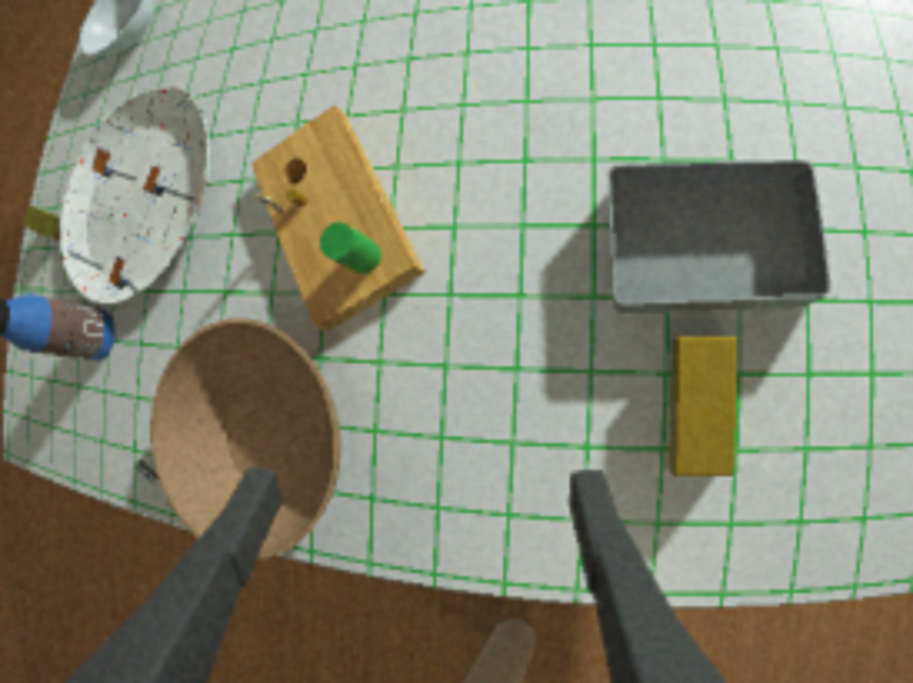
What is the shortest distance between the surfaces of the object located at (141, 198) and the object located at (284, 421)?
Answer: approx. 0.088m
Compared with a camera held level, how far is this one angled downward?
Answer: approx. 73 degrees
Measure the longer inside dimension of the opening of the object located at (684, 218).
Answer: approx. 0.126m
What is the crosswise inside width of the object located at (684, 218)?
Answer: approx. 0.080m
